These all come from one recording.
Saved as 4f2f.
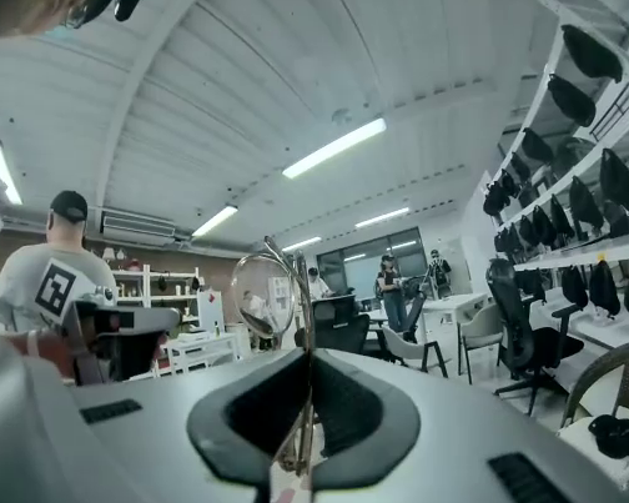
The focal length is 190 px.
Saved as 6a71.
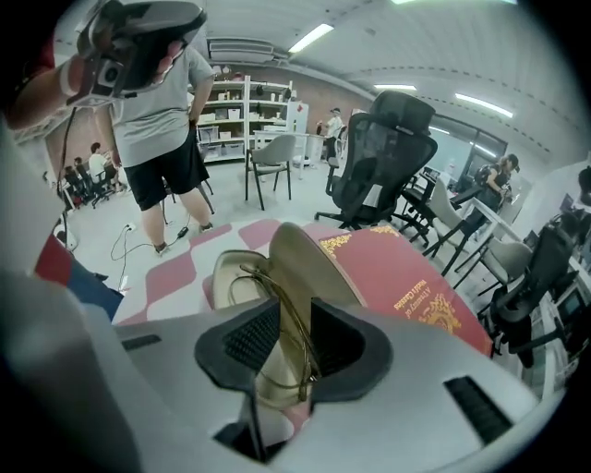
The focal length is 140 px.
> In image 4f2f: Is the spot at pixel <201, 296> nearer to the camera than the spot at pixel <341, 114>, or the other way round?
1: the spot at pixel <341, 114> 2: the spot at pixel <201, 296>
1
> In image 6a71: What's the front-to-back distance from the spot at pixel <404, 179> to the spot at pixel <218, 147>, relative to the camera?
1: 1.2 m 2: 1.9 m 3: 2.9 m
2
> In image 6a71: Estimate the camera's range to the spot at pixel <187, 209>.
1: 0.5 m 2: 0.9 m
2
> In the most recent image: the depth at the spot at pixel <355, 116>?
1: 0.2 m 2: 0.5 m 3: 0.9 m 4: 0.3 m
2
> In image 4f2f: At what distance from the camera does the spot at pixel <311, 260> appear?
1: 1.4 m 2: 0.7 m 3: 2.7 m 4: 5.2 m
4
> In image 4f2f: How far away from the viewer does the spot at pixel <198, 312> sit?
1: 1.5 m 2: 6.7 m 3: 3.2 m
3
